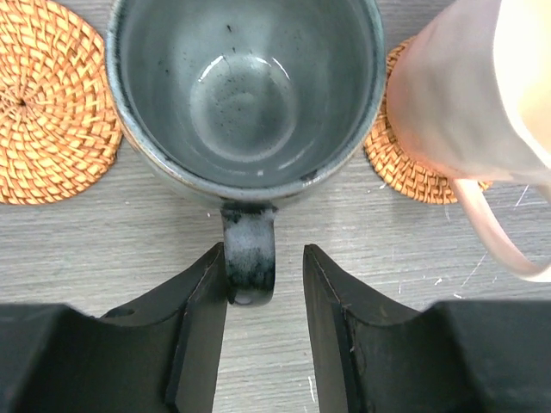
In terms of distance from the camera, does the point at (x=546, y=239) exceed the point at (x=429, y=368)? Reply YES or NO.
YES
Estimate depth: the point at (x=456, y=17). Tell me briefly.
12.3cm from the camera.
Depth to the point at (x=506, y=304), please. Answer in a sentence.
It's about 3.4cm away.
